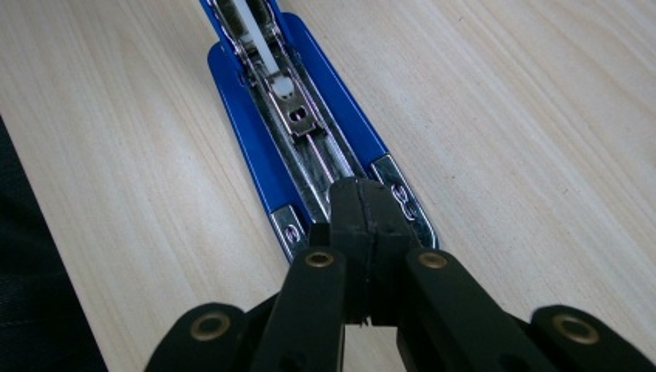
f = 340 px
Which is further off, pixel (163, 70) or pixel (622, 306)?
pixel (163, 70)

What's the depth of the stapler at (248, 123) in this frame, in cm?
14.5

camera to pixel (146, 95) distance pls
(Unit: cm)
16.3

Tell me the distance between the camera and pixel (652, 106). (Unit: cm)
15.1

Pixel (341, 96) is how far from the camera, in cm?
14.7

What's the range from the camera to pixel (529, 137), in cm?
15.0

Where along the depth axis is pixel (67, 143), counting from the camera, in cm?
15.9

